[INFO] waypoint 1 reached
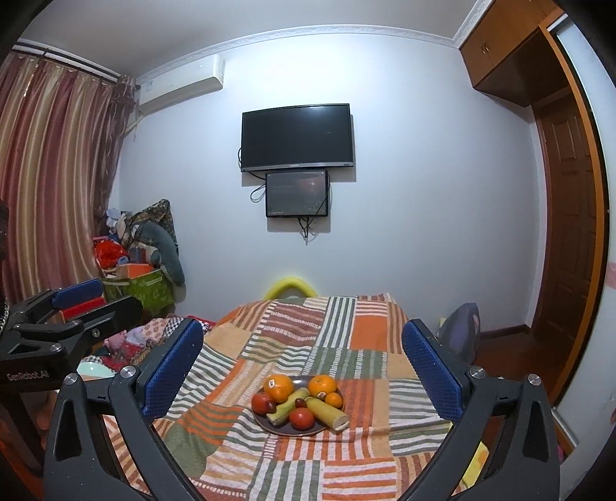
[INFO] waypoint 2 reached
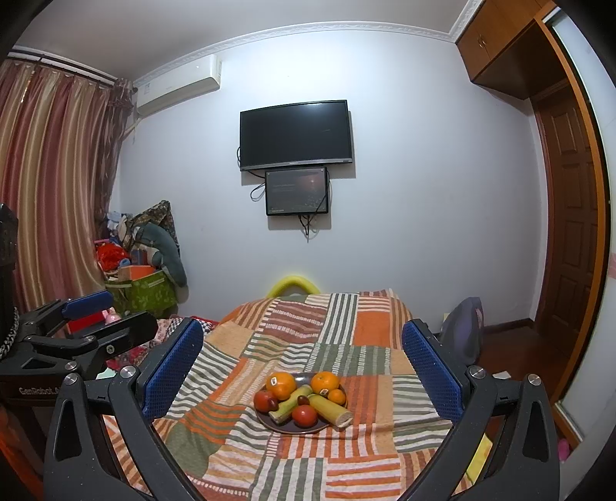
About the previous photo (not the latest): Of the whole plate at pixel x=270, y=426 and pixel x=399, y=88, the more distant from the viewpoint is pixel x=399, y=88.
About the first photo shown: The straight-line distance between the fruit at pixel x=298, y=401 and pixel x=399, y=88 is 6 feet.
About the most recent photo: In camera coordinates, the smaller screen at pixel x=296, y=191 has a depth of 5 feet.
